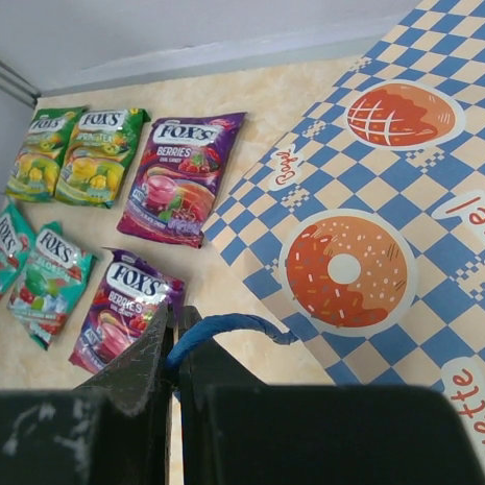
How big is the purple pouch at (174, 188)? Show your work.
True size: about 15.3 cm
Opposite edges: (157, 240), (199, 118)
Apparent size = sqrt((199 - 157)^2 + (240 - 118)^2) = 129 px
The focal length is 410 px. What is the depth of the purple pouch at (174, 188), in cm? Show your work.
Depth = focal length * true size / apparent size = 410 * 15.3 / 129 = 48.6 cm
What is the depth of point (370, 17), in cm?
40.9
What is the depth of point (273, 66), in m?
0.468
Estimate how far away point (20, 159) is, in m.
0.664
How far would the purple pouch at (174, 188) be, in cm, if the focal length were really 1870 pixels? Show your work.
Depth = focal length * true size / apparent size = 1870 * 15.3 / 129 = 221.8 cm
